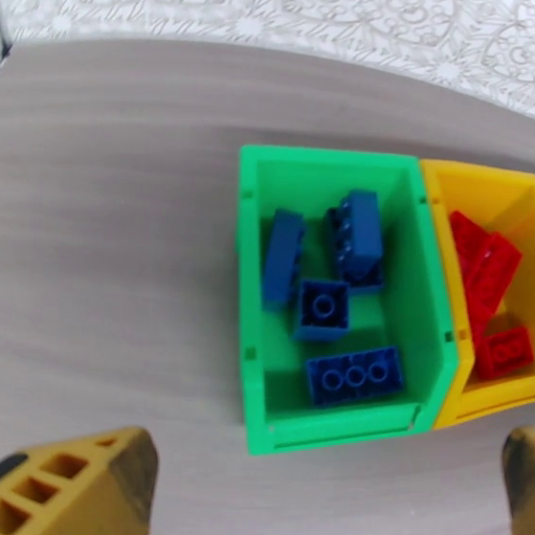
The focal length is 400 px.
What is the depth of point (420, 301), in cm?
24.3
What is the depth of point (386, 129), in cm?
37.2
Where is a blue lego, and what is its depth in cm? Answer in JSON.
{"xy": [366, 374], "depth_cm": 26.0}
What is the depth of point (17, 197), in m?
0.261
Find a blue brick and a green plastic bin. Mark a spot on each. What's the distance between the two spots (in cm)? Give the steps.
Blue brick: at (283, 251), depth ≈ 26.4 cm
Green plastic bin: at (301, 180), depth ≈ 25.9 cm
Difference in the image plane ≈ 4.8 cm
Depth difference = 26.4 - 25.9 = 0.5 cm
Distance = √(difference in the image plane² + depth difference²) = √(4.8² + 0.5²) = 4.8 cm
